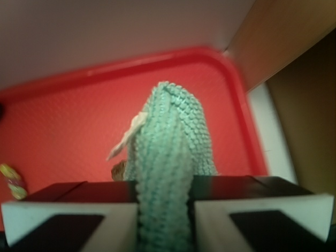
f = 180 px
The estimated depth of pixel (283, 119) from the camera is 243 millimeters.
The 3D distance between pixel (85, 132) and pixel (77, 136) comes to 12 millimeters.
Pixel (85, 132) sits 219 millimeters from the camera.
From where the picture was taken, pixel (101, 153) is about 216 millimeters away.
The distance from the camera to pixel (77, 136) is 217 millimeters.
